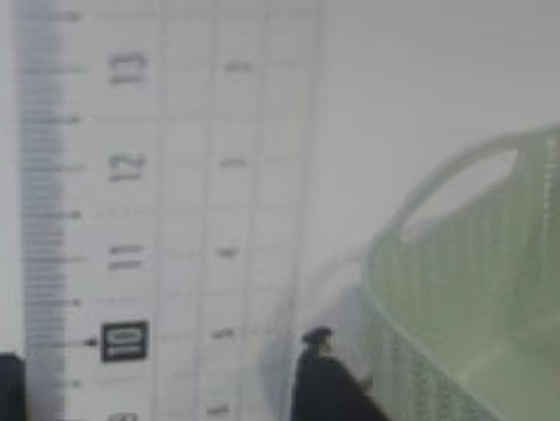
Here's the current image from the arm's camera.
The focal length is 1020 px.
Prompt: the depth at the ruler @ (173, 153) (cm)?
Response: The ruler @ (173, 153) sits about 10.4 centimeters away.

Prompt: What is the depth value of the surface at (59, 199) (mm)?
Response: Roughly 103 millimeters.

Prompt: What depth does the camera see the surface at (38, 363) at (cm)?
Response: Roughly 11.0 centimeters.

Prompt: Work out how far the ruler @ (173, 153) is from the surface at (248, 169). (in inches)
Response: Roughly 0.3 inches.

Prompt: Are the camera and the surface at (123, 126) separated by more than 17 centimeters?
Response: no

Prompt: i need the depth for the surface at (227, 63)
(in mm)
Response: The depth is 102 millimeters.

